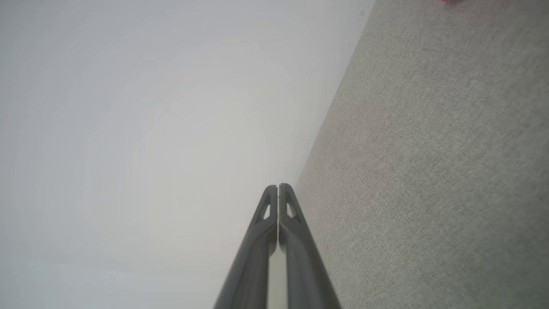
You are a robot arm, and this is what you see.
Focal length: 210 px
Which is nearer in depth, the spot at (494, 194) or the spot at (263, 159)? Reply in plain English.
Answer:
The spot at (494, 194) is in front.
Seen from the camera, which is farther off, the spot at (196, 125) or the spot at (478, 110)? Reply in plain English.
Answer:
The spot at (196, 125), I'd say.
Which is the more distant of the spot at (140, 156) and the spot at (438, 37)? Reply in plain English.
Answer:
The spot at (140, 156) is deeper.
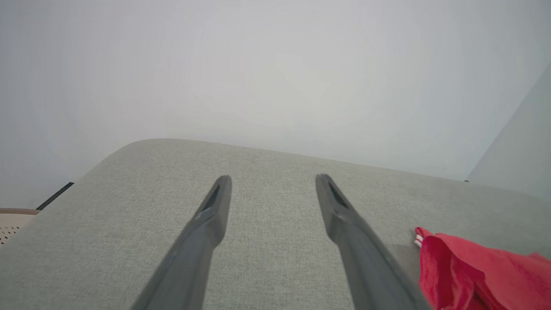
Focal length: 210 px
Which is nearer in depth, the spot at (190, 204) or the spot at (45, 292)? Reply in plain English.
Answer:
The spot at (45, 292) is in front.
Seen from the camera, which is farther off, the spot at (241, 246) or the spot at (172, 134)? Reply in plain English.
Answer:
The spot at (172, 134), I'd say.
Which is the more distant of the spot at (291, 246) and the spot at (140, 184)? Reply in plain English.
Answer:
The spot at (140, 184) is deeper.
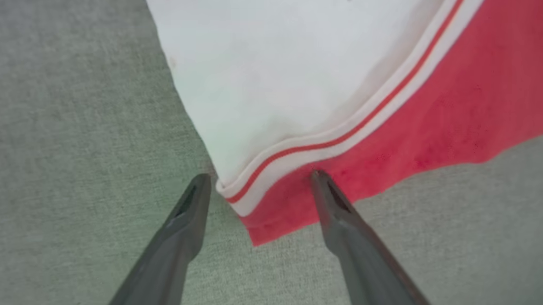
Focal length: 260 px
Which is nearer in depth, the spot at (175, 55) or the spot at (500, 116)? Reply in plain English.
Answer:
The spot at (175, 55) is in front.
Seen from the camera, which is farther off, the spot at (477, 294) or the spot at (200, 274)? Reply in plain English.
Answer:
The spot at (477, 294), I'd say.
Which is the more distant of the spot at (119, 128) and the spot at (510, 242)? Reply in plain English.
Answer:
The spot at (510, 242) is deeper.
